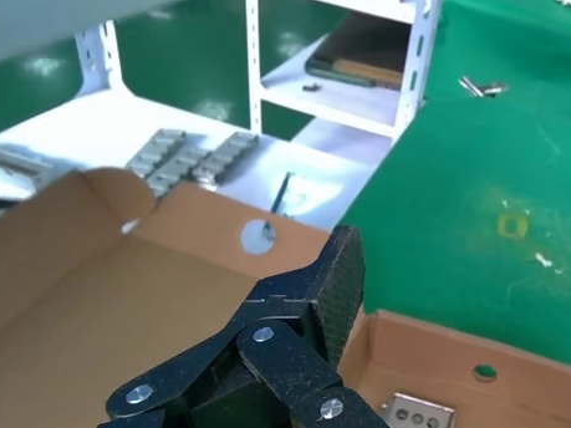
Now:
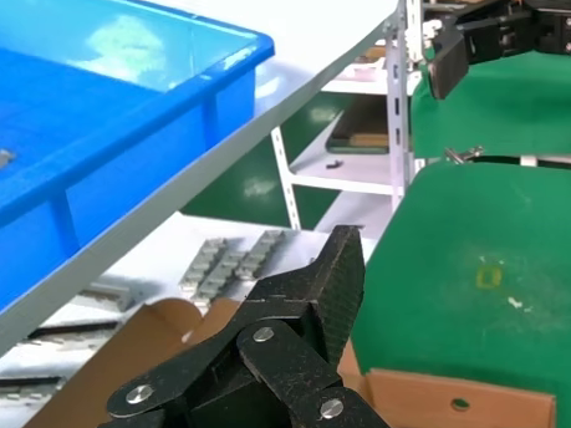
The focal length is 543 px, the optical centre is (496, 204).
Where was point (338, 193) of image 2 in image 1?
[312, 118]
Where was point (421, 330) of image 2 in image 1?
[431, 273]
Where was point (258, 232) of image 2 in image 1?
[226, 132]
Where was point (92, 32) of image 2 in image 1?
out of view
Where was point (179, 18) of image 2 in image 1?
out of view
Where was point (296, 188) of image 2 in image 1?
[265, 105]
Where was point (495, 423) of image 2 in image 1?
[524, 403]
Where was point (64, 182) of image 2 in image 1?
out of view
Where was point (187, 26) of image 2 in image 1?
out of view
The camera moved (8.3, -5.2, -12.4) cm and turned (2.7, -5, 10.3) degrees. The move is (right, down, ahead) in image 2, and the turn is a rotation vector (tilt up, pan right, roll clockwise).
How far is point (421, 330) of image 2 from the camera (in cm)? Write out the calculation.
Match in image 1: (431, 273)
Lens distortion: small
Corrected for the turn = (431, 273) rotated by (-2.7, 5, -10.3) degrees = (494, 305)
Parallax in x = 494 - 421 = 73 px
Pixels from centre = 494 - 496 = -2 px
Depth = (focal length * move right - pixels from centre * move ahead) / parallax = (543 * 8.3 - (-2) * (-12.4)) / 73 = (4506.9 - 24.8) / 73 = 4482.1 / 73 = 61.4 cm
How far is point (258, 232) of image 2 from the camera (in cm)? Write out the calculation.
Match in image 1: (226, 132)
Lens distortion: small
Corrected for the turn = (226, 132) rotated by (-2.7, 5, -10.3) degrees = (277, 203)
Parallax in y = 203 - 232 = -29 px
Pixels from centre = 203 - 204 = -1 px
Depth = (focal length * move down - pixels from centre * move ahead) / parallax = (543 * (-5.2) - (-1) * (-12.4)) / (-29) = (-2823.6 - 12.4) / (-29) = -2836 / (-29) = 97.8 cm
